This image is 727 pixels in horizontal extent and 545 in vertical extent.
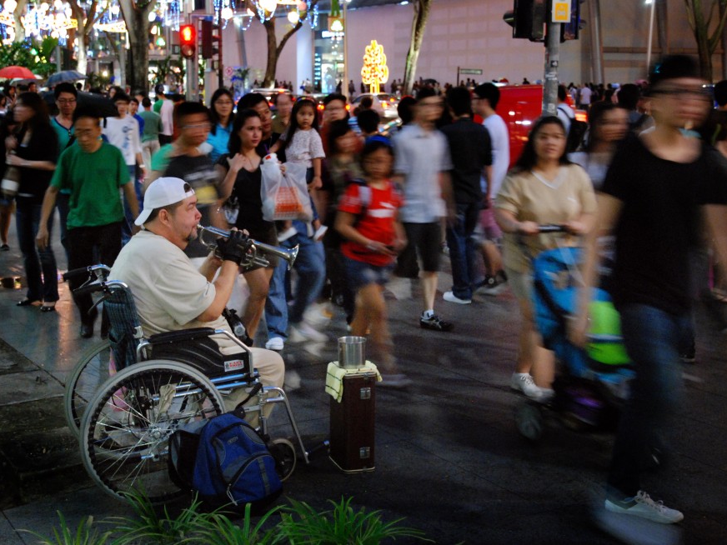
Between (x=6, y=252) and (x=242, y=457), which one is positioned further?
(x=6, y=252)

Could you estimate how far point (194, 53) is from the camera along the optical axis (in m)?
21.5

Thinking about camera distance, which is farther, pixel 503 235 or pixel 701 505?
pixel 503 235

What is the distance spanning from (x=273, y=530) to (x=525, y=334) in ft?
8.55

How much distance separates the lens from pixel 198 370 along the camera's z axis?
4.46m

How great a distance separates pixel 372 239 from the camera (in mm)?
6184

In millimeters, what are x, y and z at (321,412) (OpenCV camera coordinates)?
(-256, 853, 5787)

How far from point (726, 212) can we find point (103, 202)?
16.1 ft

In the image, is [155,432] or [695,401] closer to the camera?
[155,432]

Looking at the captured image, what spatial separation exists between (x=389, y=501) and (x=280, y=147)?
4581 millimetres

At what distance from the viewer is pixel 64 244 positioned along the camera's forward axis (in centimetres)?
834

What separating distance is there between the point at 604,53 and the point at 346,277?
42305mm

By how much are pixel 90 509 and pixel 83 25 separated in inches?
1647

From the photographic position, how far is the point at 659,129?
3.84m

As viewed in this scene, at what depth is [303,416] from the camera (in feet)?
18.8

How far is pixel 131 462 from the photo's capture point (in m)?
4.61

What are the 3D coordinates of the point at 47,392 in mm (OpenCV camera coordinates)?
(-2034, 777, 6173)

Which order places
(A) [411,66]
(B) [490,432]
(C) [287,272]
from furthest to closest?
(A) [411,66]
(C) [287,272]
(B) [490,432]

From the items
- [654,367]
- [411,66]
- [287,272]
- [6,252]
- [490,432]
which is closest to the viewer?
[654,367]

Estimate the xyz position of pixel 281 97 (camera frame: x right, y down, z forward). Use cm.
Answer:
(-87, -185, 1011)

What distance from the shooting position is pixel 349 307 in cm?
737

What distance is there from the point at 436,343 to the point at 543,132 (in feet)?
8.21

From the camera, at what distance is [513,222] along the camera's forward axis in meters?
5.43
